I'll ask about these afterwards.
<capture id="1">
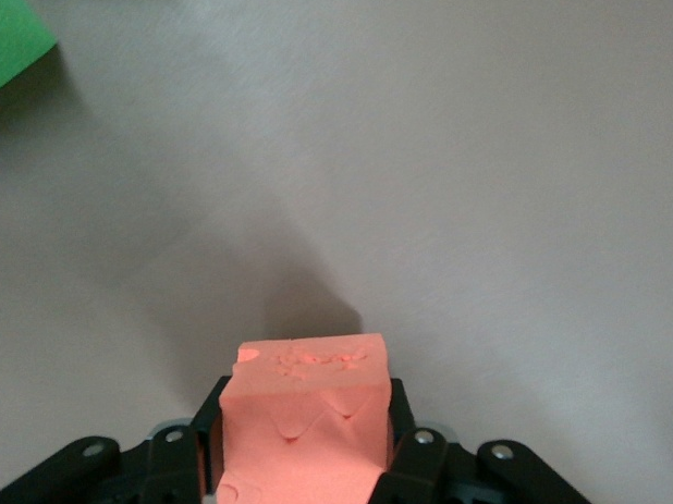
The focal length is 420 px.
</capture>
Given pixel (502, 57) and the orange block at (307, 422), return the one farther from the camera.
Pixel (502, 57)
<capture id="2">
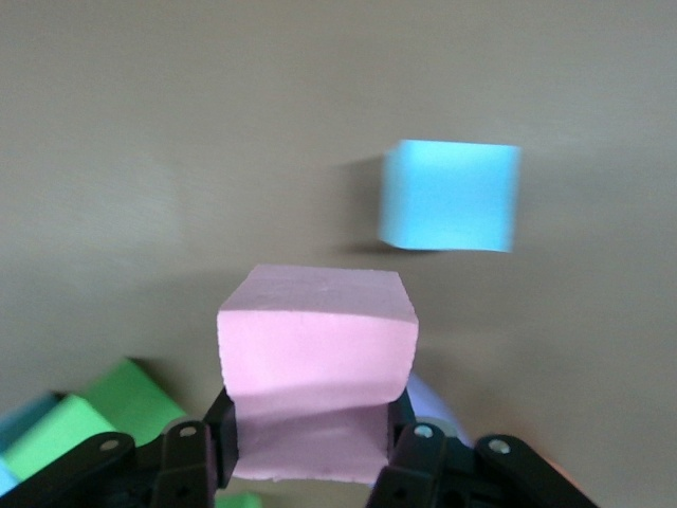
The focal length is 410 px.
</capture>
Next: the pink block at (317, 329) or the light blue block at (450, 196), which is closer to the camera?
The pink block
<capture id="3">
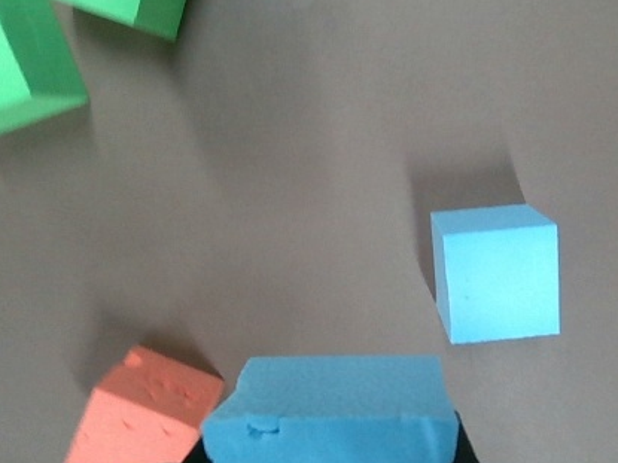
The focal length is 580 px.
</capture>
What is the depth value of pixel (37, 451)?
Approx. 41.4 cm
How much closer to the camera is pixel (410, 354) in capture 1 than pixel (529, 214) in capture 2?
8.9 cm
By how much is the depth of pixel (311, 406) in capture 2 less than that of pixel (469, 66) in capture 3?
19.5 cm
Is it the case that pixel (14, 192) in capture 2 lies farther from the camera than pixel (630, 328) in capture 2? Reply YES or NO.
NO
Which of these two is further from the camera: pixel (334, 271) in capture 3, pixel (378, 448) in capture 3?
Pixel (334, 271) in capture 3
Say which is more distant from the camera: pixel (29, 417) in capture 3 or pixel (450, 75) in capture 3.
Pixel (29, 417) in capture 3
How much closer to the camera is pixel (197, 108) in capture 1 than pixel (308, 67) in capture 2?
8.3 cm
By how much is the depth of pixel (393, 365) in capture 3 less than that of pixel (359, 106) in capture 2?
12.1 cm
